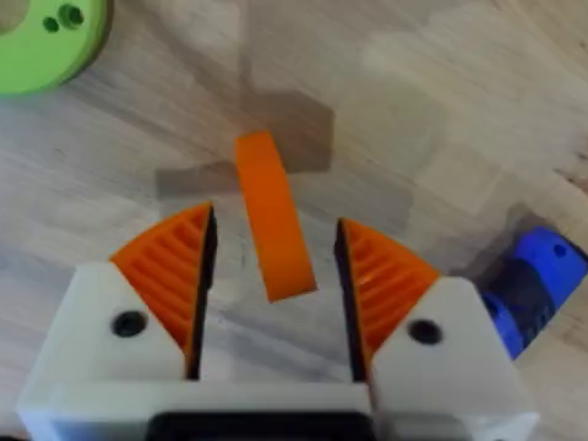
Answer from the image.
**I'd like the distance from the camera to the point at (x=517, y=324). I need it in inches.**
Roughly 10.7 inches.

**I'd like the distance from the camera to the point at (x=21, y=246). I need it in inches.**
Roughly 9.4 inches.

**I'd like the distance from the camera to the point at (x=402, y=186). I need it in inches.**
Roughly 10.2 inches.

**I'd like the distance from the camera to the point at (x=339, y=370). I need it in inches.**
Roughly 12.5 inches.

